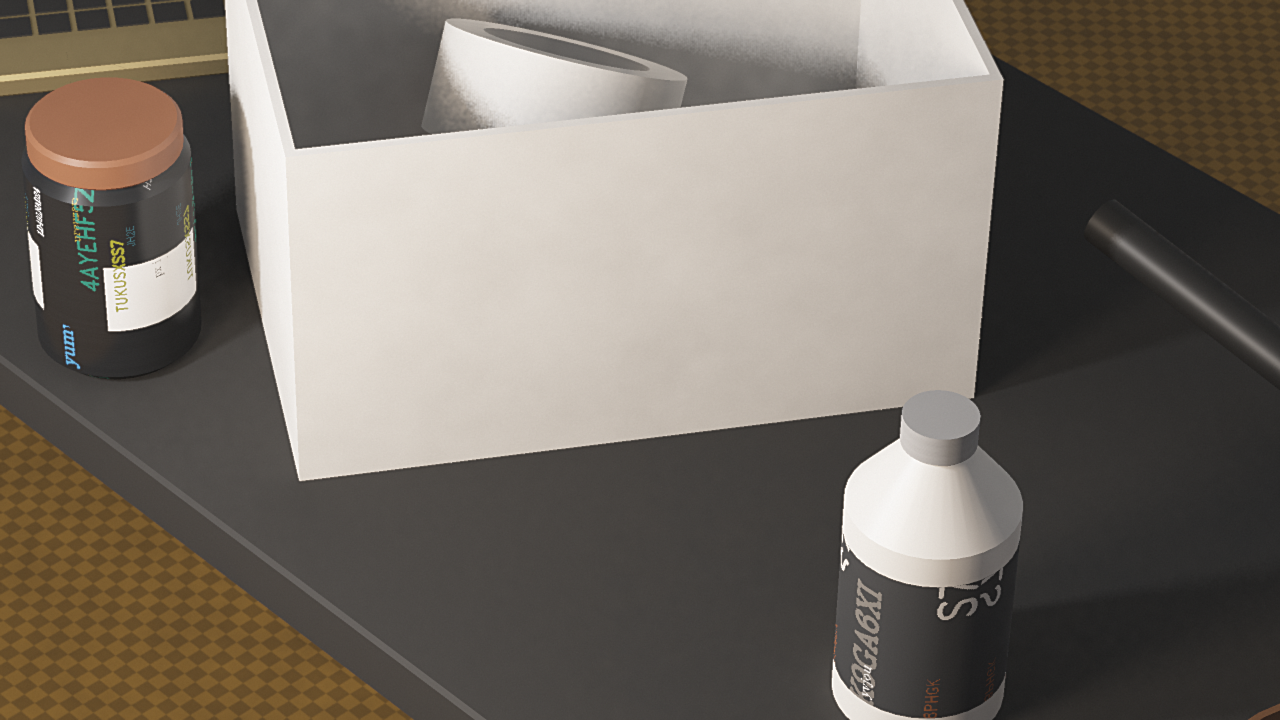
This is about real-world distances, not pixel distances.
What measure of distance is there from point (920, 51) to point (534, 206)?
8.59 inches

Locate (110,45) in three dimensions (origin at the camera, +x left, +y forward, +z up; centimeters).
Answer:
(25.8, 193.3, 15.3)

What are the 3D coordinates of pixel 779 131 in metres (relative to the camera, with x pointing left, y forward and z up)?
(-0.058, 1.637, 0.094)

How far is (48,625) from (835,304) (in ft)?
3.33

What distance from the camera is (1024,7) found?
3.17 metres

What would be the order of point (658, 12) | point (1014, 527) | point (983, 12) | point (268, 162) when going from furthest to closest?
1. point (983, 12)
2. point (658, 12)
3. point (268, 162)
4. point (1014, 527)

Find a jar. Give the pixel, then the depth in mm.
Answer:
(111,228), 1690 mm

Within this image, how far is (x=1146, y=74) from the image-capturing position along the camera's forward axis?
3102 mm

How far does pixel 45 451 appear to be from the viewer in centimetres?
271.6

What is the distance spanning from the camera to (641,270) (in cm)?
166.6

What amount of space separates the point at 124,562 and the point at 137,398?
35.62 inches

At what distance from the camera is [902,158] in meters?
1.66

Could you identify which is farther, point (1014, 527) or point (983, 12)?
point (983, 12)

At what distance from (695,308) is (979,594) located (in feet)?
0.71

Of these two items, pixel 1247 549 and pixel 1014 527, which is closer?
pixel 1014 527

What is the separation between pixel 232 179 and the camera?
186.8cm

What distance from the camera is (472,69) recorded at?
67.61 inches

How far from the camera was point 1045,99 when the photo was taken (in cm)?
193.3
